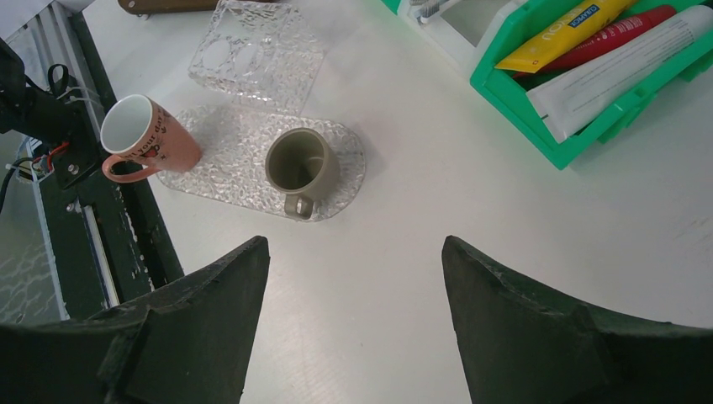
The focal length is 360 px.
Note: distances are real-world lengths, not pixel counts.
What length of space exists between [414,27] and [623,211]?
26.9cm

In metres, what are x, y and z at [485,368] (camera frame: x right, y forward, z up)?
(0.035, 0.101, -0.046)

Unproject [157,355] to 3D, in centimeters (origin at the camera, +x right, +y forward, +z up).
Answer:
(-3.7, 6.5, -2.8)

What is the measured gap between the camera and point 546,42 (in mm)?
304

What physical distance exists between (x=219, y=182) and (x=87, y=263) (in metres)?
0.202

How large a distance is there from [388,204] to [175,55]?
1.322 feet

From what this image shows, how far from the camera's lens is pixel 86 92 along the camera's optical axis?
1.806ft

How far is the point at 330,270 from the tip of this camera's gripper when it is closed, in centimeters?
22.2

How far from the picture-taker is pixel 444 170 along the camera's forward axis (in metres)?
0.361

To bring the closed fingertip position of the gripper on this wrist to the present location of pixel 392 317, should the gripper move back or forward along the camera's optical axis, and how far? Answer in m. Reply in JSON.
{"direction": "forward", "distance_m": 0.184}

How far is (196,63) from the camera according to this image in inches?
15.29

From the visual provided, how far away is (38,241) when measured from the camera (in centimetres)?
48.8

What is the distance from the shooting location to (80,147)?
50.9 centimetres

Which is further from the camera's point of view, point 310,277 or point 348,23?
point 348,23

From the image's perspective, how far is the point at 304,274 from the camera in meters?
0.370

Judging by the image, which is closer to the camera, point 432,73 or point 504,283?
point 504,283

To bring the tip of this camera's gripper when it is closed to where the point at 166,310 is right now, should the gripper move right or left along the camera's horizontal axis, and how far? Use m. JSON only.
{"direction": "left", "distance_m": 0.038}

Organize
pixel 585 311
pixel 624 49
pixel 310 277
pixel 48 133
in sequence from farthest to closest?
pixel 48 133
pixel 310 277
pixel 624 49
pixel 585 311

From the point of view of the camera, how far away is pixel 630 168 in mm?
314

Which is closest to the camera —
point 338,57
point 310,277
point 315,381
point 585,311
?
point 585,311

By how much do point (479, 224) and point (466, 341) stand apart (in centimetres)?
23.3

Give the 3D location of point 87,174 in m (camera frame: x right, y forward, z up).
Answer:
(-0.376, 0.498, 0.038)

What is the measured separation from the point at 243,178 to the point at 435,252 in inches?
9.29

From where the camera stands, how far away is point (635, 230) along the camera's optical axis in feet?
0.982

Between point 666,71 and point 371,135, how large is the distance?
0.251m

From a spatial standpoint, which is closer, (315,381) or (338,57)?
(315,381)

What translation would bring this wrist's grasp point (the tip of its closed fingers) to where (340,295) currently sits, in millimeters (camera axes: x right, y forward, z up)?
(-17, 204, -73)
